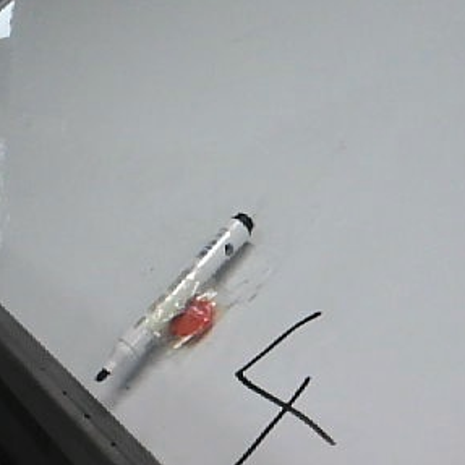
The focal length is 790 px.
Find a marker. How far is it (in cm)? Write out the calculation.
Pixel: (132, 345)
Edge pixels: (100, 381), (249, 219)
Size in pixels = sqrt((249 - 100)**2 + (381 - 219)**2) = 220 px
True size ~ 12.9 cm
Depth = focal length * true size / size in pixels = 790 * 12.9 / 220 = 46.3 cm
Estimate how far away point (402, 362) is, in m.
0.371
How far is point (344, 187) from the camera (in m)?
0.463
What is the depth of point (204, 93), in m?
0.599
